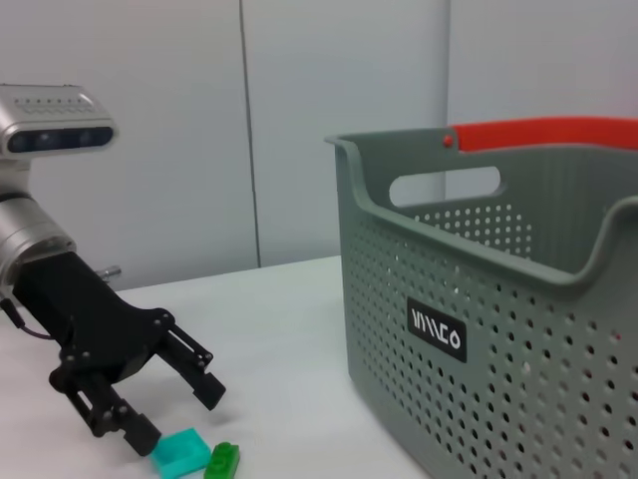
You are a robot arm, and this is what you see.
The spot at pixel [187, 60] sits 74.2 cm from the camera.
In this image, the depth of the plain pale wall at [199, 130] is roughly 76.8 cm.
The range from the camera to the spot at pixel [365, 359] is 43.3 cm.
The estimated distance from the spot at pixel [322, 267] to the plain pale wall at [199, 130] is 23.5 cm.
